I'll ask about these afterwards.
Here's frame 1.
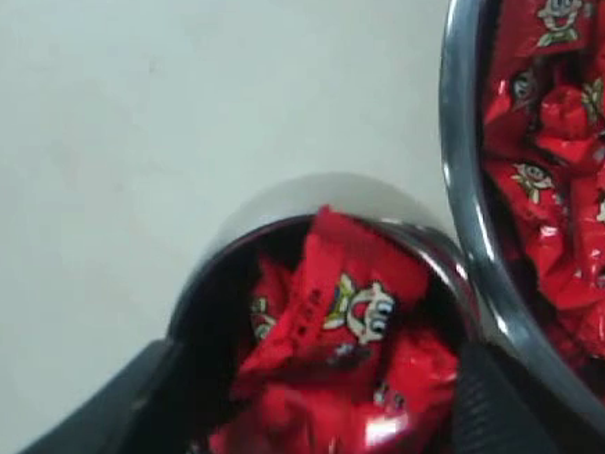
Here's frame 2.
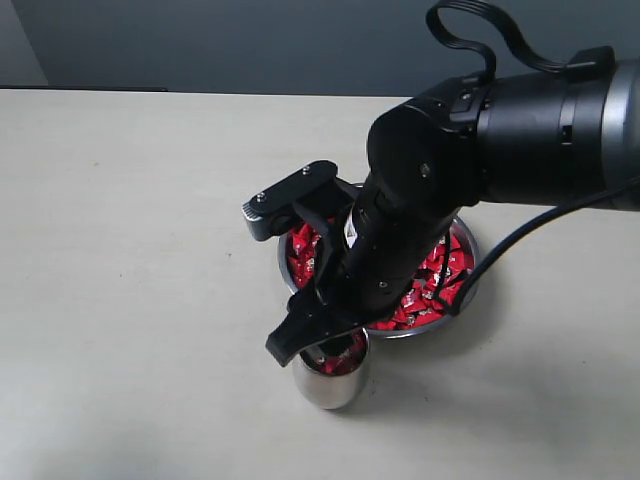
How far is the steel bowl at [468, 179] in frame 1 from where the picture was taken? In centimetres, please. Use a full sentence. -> The distance from the camera to the steel bowl at [468, 179] in frame 1 is 17.3 centimeters.
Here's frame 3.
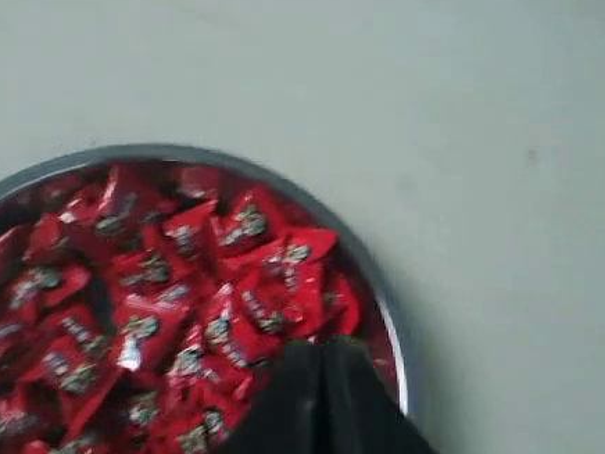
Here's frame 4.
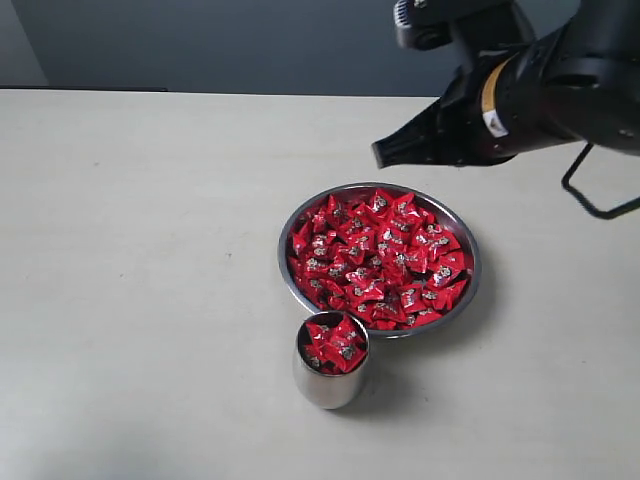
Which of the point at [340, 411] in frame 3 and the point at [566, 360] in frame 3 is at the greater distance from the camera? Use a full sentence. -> Of the pair the point at [340, 411] in frame 3 and the point at [566, 360] in frame 3, the one farther out is the point at [566, 360] in frame 3.
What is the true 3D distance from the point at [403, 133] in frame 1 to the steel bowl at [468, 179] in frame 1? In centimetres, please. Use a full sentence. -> The segment joining the point at [403, 133] in frame 1 and the steel bowl at [468, 179] in frame 1 has a length of 4.4 centimeters.
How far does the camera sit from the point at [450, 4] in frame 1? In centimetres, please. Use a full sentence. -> The picture puts the point at [450, 4] in frame 1 at a depth of 17.2 centimeters.
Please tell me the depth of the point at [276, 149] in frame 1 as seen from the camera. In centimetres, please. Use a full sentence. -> The distance between the lens and the point at [276, 149] in frame 1 is 21.8 centimeters.
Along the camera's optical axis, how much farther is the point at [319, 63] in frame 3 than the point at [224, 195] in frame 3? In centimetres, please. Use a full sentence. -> The depth of the point at [319, 63] in frame 3 minus the depth of the point at [224, 195] in frame 3 comes out to 7.3 centimeters.
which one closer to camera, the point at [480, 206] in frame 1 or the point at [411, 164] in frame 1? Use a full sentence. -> Between the point at [411, 164] in frame 1 and the point at [480, 206] in frame 1, the nearer to the camera turns out to be the point at [480, 206] in frame 1.
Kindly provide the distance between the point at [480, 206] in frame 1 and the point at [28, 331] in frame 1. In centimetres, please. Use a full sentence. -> Going straight from the point at [480, 206] in frame 1 to the point at [28, 331] in frame 1 covers 15.6 centimeters.
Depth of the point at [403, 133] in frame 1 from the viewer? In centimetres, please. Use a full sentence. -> In camera coordinates, the point at [403, 133] in frame 1 has a depth of 21.2 centimeters.
